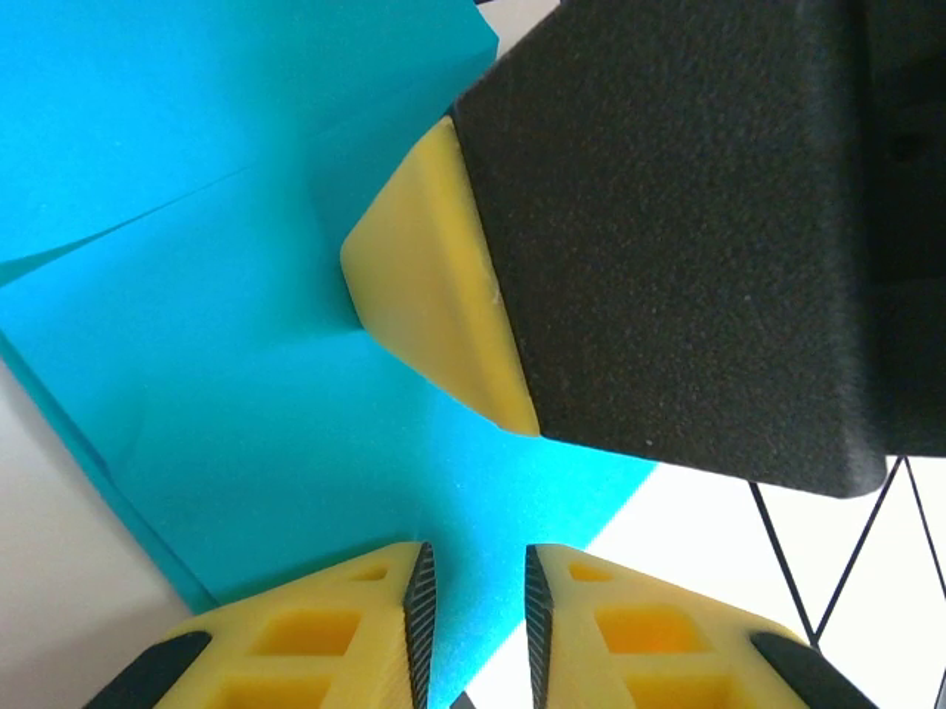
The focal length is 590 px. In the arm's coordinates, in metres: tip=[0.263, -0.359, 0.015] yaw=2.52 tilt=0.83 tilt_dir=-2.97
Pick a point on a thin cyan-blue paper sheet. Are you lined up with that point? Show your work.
Thin cyan-blue paper sheet: pixel (192, 347)
Going straight down, the gripper lands at: (443, 558)
Error right in the picture: about -0.042 m
Error up in the picture: about 0.034 m
Picture right, in the arm's axes = (cos(yaw), sin(yaw)) = (cos(2.52), sin(2.52)) = (-0.813, 0.582)
Picture up, in the arm's axes = (-sin(yaw), cos(yaw)) = (-0.582, -0.813)
Move = error right * picture right + error up * picture up = -0.042 * (-0.813, 0.582) + 0.034 * (-0.582, -0.813) = (0.014, -0.052) m
New position = tip + move = (0.263, -0.359) + (0.014, -0.052) = (0.277, -0.411) m
Distance to move = sqrt(0.014^2 + (-0.052)^2) = 0.054 m
Lined up (within 0.02 m)? 0.054 >= 0.02, so no
